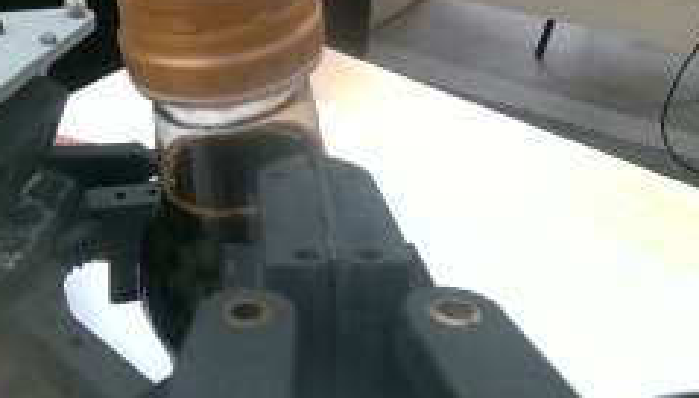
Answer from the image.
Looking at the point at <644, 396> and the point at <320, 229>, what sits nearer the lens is the point at <320, 229>.
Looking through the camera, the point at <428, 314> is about 72 mm away.
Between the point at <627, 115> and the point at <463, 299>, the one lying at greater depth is the point at <627, 115>.
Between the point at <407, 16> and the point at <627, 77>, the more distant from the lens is the point at <407, 16>.
